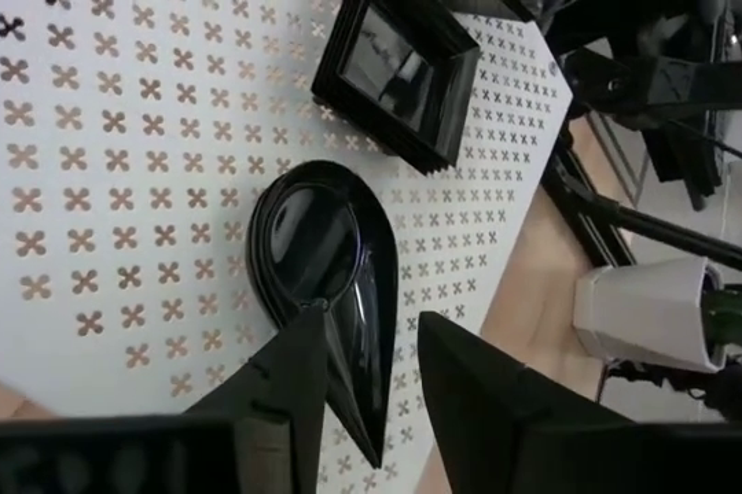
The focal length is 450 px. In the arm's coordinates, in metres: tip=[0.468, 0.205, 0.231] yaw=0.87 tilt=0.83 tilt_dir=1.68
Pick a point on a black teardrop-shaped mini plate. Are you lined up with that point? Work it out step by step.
Black teardrop-shaped mini plate: pixel (319, 268)
Where the gripper would land if lowered vertically: (271, 334)
Error right in the picture: about 0.006 m
Error up in the picture: about 0.021 m
Picture right, in the arm's axes = (cos(yaw), sin(yaw)) = (cos(0.87), sin(0.87)) = (0.645, 0.764)
Picture up, in the arm's axes = (-sin(yaw), cos(yaw)) = (-0.764, 0.645)
Move = error right * picture right + error up * picture up = 0.006 * (0.645, 0.764) + 0.021 * (-0.764, 0.645) = (-0.012, 0.018) m
New position = tip + move = (0.468, 0.205) + (-0.012, 0.018) = (0.456, 0.223) m
Distance to move = sqrt((-0.012)^2 + 0.018^2) = 0.022 m
Lined up (within 0.02 m)? 0.022 >= 0.02, so no
